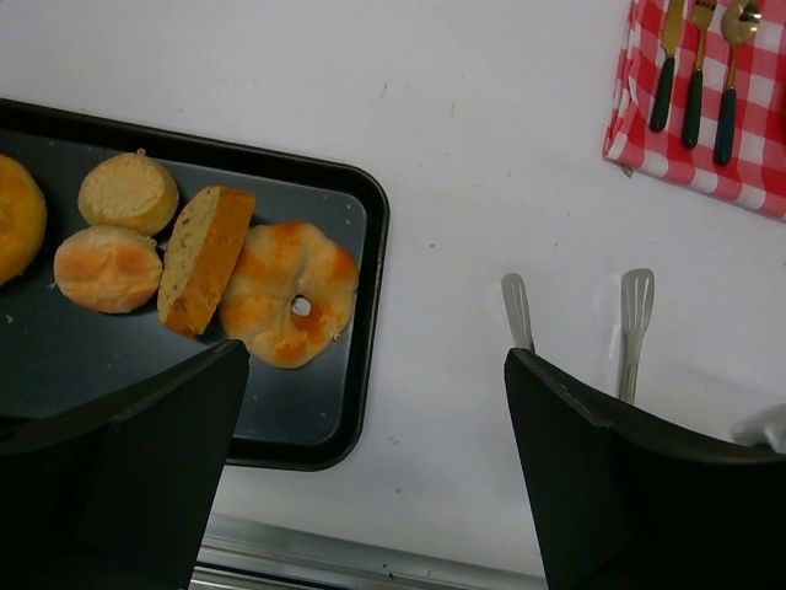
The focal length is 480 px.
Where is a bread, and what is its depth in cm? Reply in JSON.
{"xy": [211, 226], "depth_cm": 31.0}
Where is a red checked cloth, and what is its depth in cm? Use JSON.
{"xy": [752, 181], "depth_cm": 47.6}
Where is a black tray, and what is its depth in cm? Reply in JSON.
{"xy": [66, 355], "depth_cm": 35.2}
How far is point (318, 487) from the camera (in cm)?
37.6
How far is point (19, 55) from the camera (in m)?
0.368
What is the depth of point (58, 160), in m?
0.366
